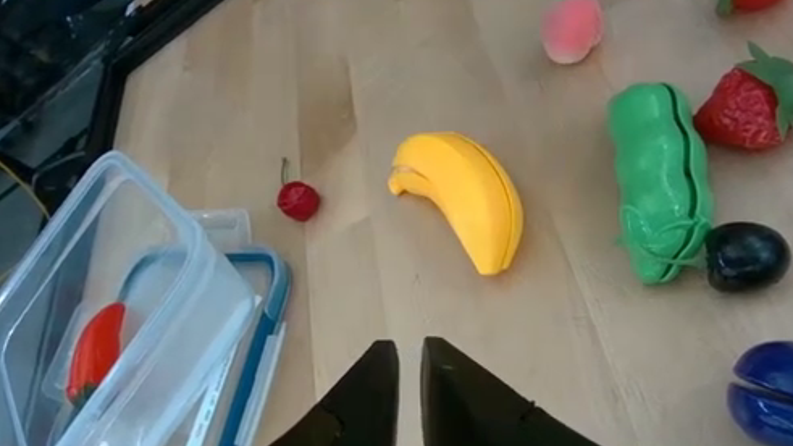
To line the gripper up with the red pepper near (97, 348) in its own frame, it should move 7 inches to the left and 4 inches down.
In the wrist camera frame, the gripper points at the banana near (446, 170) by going up.
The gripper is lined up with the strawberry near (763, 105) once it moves 5 inches to the right and 2 inches up.
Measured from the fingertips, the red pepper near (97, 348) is 12 inches away.
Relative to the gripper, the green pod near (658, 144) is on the right.
